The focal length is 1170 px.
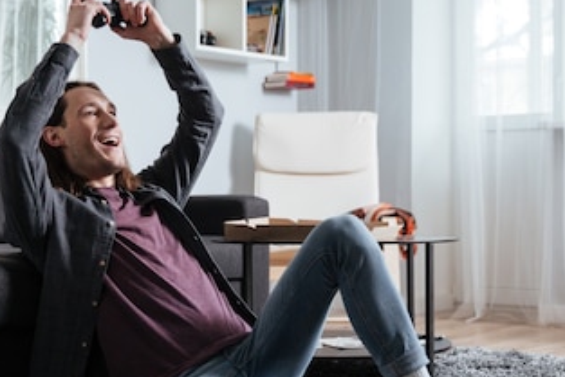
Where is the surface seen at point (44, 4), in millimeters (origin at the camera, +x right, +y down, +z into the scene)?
(-847, -655, 4199)

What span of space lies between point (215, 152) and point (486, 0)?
137 centimetres

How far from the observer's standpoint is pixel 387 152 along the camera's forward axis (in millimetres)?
5336

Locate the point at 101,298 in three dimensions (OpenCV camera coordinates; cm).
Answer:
(-36, 22, 233)

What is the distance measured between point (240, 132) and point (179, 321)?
2.96 meters

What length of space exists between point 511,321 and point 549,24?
127 cm

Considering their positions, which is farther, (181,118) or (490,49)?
(490,49)

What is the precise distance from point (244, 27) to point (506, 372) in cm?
213

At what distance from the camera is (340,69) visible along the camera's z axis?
5464 mm

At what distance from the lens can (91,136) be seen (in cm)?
245

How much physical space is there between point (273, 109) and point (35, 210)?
3.09 metres

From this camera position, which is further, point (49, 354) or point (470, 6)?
point (470, 6)

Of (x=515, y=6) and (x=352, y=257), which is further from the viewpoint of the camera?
(x=515, y=6)

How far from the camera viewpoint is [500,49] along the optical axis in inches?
200

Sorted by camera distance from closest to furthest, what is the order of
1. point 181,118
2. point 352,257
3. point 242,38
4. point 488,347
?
point 352,257 < point 181,118 < point 488,347 < point 242,38

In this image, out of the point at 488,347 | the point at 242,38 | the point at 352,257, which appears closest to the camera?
the point at 352,257

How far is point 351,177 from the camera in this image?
191 inches

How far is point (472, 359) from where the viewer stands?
3.63 m

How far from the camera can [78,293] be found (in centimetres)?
234

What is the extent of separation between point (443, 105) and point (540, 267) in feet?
3.02

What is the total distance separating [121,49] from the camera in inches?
182

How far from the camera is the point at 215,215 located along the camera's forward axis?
12.6 feet

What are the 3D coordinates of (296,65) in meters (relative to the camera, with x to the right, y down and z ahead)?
(0.07, -0.58, 5.52)
